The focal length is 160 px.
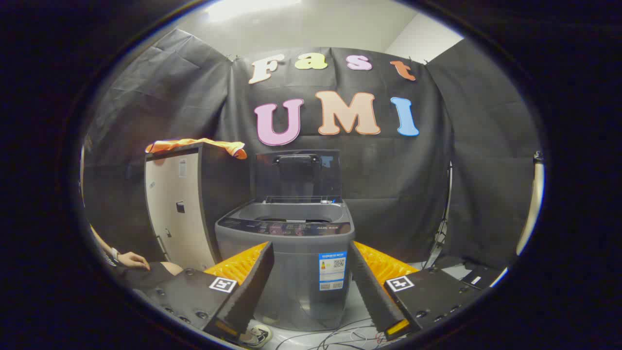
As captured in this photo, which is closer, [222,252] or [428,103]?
[222,252]

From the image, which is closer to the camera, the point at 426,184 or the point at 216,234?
the point at 216,234

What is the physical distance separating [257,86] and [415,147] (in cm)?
104.9

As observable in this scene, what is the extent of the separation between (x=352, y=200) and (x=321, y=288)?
53.5 cm

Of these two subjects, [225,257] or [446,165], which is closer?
[225,257]

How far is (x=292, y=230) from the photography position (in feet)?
1.21

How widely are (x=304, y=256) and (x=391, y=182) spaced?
649 mm

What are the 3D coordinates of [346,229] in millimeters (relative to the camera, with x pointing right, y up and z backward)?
(76, -131, -361)

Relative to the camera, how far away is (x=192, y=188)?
33.9 centimetres

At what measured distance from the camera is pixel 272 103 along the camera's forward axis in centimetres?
79.2

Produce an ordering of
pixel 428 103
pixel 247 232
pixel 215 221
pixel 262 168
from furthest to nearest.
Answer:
pixel 428 103
pixel 262 168
pixel 215 221
pixel 247 232

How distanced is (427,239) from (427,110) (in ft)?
3.17

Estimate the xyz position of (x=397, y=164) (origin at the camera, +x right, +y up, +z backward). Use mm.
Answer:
(440, 103, -769)

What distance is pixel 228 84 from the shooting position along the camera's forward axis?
0.79 metres

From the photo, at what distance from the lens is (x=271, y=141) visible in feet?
2.70

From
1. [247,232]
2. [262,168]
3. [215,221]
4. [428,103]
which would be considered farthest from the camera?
[428,103]

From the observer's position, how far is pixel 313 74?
771 mm

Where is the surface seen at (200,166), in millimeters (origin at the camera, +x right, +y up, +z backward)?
(-293, 44, -330)

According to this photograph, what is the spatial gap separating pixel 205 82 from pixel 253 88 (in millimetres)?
354

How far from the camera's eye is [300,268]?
33.0cm

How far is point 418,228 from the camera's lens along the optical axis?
0.79m

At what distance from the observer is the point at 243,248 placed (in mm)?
337

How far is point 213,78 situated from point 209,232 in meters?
1.10
